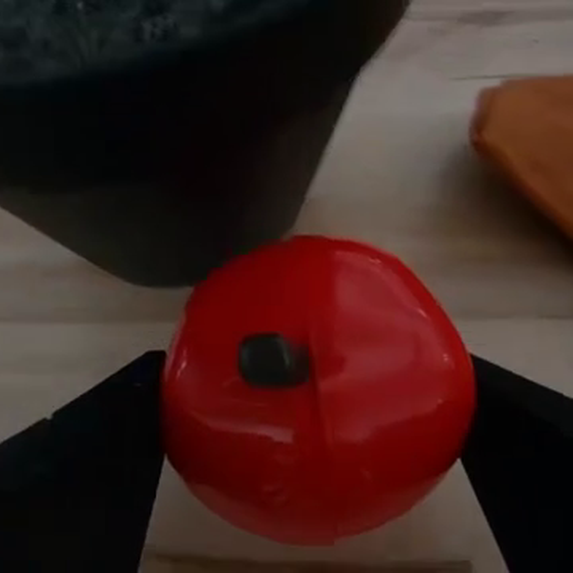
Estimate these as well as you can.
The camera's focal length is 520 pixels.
Going by the photo, to move the black plant pot at x=150, y=153 to where the red toy tomato at x=319, y=381 is, would you go right or left?
right
Would the red toy tomato at x=319, y=381 be too wide to fit between fingers spread 120mm apart?
no
To reach the black plant pot at x=150, y=153, which vertical direction in the picture must the red toy tomato at x=319, y=381 travel?
up
